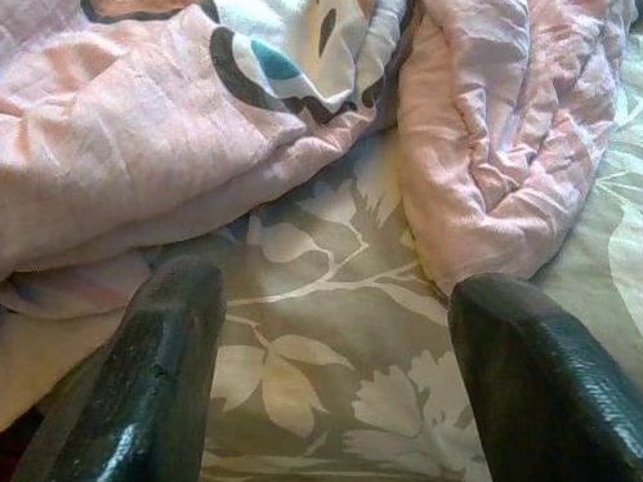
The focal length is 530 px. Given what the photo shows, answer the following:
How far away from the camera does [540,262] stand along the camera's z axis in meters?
0.249

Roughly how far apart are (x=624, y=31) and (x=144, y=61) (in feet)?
0.897

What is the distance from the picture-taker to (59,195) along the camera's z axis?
0.186 meters

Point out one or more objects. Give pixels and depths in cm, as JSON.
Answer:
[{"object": "quilt", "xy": [146, 106], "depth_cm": 20.6}]

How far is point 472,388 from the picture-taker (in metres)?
0.094

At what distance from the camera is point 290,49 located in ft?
0.881

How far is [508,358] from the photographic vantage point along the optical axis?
7.7cm

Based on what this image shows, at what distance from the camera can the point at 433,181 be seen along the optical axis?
24.2 centimetres

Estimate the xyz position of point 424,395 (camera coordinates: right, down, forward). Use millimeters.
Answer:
(50, 76, 252)

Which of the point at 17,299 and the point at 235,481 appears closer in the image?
the point at 17,299

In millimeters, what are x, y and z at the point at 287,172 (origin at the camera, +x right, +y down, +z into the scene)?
(-17, -33, 247)

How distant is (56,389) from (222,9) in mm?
215

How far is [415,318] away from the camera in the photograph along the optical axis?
0.825 ft

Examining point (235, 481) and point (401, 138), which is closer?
point (401, 138)

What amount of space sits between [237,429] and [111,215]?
136 mm

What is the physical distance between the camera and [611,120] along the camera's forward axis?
0.959ft

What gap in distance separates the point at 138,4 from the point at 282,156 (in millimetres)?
178
